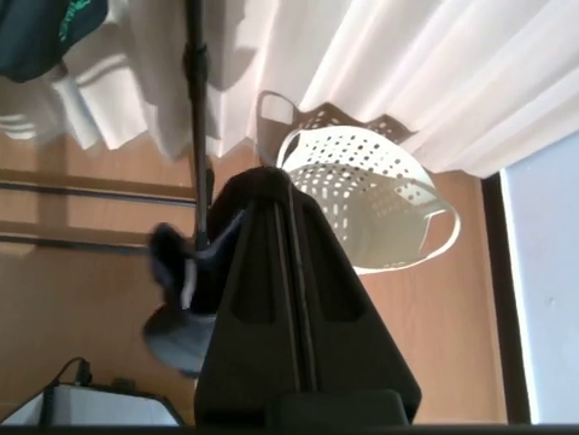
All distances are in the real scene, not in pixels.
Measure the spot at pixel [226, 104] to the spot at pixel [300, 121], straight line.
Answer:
Roughly 21.0 cm in a straight line.
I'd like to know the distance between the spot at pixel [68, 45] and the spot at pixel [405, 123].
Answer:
About 88.2 cm apart.
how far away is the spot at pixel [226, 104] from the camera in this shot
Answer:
It's roughly 98.9 cm from the lens.
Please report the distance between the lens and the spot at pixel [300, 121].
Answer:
Estimated at 107.1 cm.
